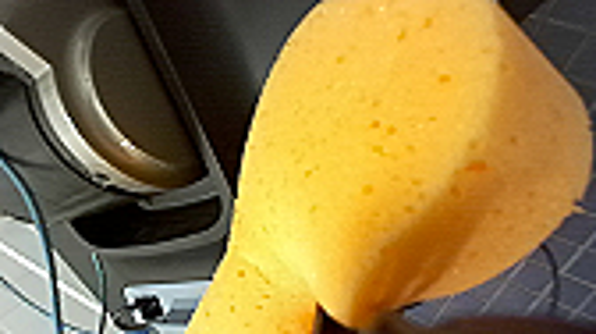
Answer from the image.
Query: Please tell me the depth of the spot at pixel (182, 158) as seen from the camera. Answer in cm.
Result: 19.5 cm or so.
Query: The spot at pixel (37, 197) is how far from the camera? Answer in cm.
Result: Roughly 20.4 cm.
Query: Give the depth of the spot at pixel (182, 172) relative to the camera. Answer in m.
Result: Roughly 0.196 m from the viewpoint.
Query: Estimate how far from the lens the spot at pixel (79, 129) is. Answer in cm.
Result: Depth: 15.7 cm.
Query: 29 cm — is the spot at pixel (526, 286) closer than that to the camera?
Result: no
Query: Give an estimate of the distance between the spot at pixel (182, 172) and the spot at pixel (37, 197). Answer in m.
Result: Looks like 0.101 m.
